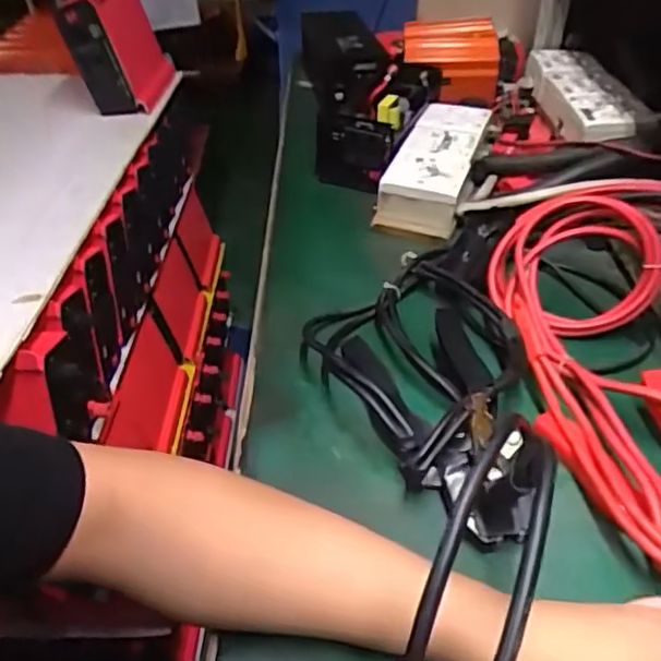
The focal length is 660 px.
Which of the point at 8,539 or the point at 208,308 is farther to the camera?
the point at 208,308

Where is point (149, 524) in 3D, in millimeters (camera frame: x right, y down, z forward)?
(-101, 108, 367)

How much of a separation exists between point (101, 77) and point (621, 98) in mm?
632

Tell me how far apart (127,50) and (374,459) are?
60.3 centimetres

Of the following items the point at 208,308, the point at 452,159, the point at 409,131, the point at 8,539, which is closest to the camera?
the point at 8,539

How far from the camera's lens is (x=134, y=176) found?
0.768 m

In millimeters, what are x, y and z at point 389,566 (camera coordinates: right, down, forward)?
(33, 130, 364)

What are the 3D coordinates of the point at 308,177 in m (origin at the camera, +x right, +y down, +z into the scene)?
(-0.028, -0.192, 0.824)

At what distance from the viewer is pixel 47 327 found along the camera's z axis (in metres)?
0.587

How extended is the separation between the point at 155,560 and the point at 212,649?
69mm

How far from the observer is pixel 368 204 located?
78.0 centimetres

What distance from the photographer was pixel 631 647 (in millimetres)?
320

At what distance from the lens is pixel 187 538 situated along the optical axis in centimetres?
36.7

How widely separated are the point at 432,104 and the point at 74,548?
28.29 inches

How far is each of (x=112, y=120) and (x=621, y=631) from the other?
0.773 metres

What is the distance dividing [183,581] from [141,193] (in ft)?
1.798

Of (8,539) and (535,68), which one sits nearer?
(8,539)

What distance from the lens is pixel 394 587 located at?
0.356 meters

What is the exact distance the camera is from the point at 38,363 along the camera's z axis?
0.545 meters

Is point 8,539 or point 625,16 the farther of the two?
point 625,16

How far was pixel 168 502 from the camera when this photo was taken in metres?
0.375

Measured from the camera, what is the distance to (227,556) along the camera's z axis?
366 millimetres

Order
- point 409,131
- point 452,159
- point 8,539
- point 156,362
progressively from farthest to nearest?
point 156,362 > point 409,131 > point 452,159 > point 8,539
